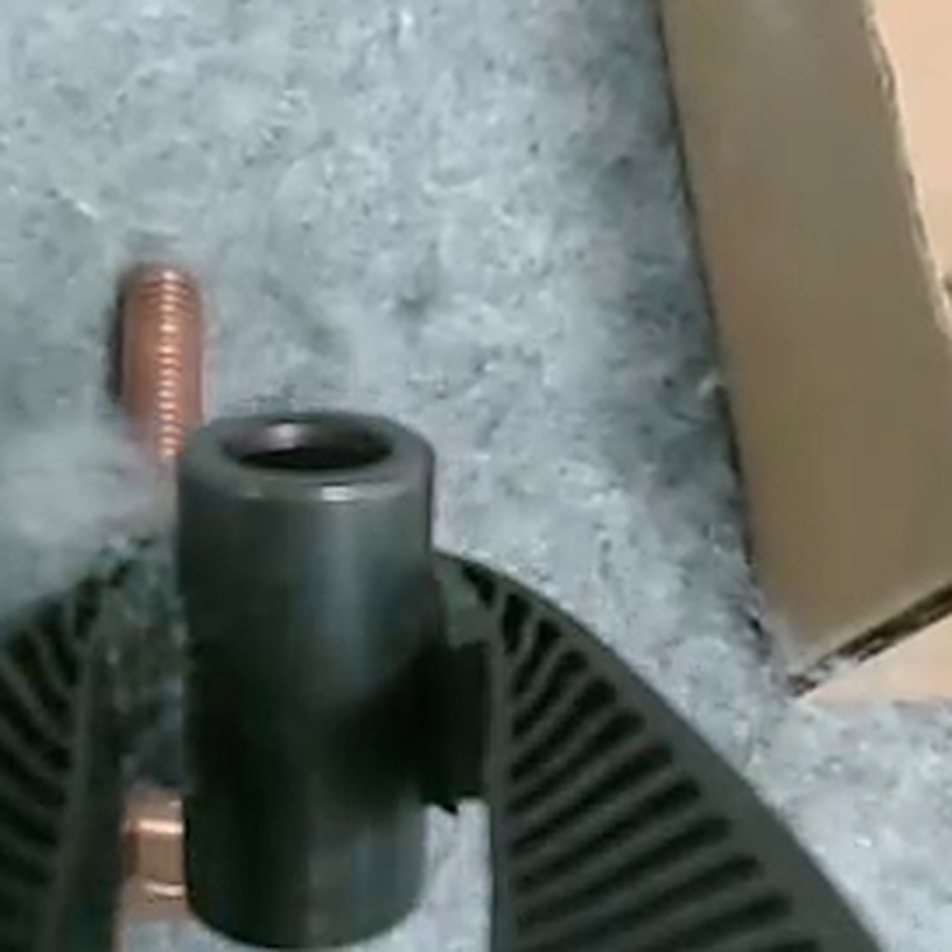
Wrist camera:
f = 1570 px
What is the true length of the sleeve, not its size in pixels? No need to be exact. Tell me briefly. I'd guess 4 centimetres.
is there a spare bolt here yes
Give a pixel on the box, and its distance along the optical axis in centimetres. [771, 148], 20 centimetres
